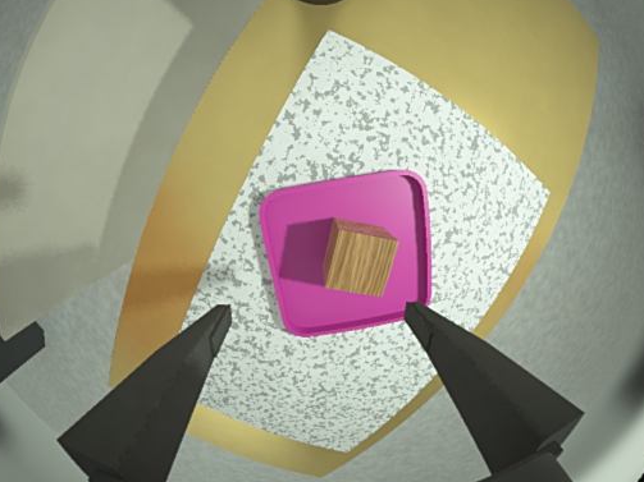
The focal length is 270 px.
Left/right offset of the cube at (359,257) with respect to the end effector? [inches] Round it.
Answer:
Right by 2 in
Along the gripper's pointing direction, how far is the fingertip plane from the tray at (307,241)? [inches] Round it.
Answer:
6 in
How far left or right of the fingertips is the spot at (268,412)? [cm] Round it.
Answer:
Left by 7 cm
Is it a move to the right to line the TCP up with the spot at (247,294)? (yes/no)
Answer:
No
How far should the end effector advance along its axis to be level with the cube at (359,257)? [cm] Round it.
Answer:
10 cm
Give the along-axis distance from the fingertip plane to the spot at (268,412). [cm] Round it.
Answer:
18 cm
